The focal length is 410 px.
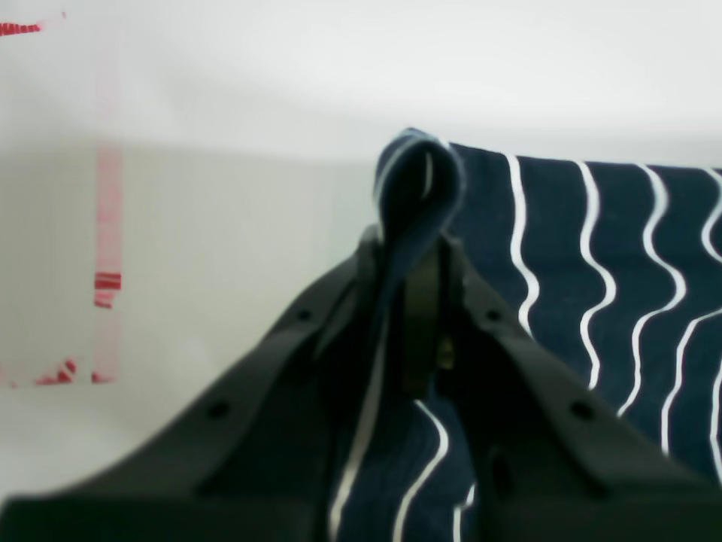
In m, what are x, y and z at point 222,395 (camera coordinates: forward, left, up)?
(0.068, 0.022, -0.020)

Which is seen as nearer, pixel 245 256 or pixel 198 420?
pixel 198 420

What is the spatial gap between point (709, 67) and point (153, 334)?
318 mm

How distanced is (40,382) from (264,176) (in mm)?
121

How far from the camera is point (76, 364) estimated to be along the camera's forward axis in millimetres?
175

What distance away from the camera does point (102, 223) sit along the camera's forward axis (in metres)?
0.18

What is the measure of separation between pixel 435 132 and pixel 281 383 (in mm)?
161

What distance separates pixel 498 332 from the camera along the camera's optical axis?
7.9 centimetres

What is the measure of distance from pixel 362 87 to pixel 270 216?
0.08m

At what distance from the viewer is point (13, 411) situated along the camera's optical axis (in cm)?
17.1

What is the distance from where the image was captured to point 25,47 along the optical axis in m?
0.19

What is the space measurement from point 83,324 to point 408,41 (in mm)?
194

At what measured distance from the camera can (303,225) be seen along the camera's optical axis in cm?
18.7

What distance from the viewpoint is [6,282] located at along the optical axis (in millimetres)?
178

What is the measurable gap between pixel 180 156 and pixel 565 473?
0.19 metres

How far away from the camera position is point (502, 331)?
0.260 ft

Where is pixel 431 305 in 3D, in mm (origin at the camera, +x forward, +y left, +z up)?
(97, -17, -8)

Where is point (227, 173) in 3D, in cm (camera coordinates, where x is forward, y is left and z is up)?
(18.9, 5.8, 4.3)

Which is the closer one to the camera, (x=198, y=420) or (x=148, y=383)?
(x=198, y=420)

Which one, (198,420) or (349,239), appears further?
(349,239)

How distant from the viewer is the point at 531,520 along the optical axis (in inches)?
1.56
